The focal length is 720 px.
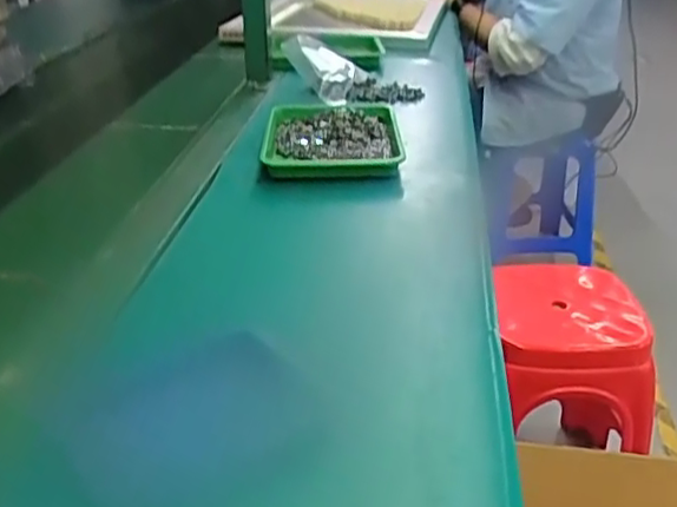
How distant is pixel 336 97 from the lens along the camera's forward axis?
42.62 inches

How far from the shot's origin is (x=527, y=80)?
1.80 m

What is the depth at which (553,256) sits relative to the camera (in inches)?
80.14

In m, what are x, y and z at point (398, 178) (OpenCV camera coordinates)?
(0.068, -0.086, 0.826)

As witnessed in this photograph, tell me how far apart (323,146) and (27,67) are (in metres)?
0.58

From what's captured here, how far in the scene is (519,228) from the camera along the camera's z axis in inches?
88.25

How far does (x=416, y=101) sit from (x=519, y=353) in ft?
1.37

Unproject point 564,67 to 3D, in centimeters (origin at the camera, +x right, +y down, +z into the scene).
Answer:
(55.3, -45.5, 177.1)

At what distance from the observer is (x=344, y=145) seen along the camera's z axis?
90.0 centimetres

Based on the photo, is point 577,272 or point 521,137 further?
point 521,137

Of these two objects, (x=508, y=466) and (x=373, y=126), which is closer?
(x=508, y=466)

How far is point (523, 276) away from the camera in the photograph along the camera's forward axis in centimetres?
125.7

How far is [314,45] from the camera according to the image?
1101 mm

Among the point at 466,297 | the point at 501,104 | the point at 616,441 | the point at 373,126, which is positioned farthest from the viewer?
the point at 501,104

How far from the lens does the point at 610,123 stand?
6.917 ft

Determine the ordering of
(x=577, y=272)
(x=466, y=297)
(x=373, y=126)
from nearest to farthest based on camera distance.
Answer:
(x=466, y=297), (x=373, y=126), (x=577, y=272)

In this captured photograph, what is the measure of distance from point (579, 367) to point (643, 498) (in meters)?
0.20

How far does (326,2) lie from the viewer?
1764mm

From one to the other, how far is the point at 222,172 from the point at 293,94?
41.9cm

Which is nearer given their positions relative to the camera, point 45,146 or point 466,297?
point 466,297

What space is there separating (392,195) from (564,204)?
1607 millimetres

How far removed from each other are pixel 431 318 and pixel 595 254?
1833mm

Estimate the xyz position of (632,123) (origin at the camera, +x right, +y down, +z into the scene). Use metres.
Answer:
(0.861, -0.381, 2.114)
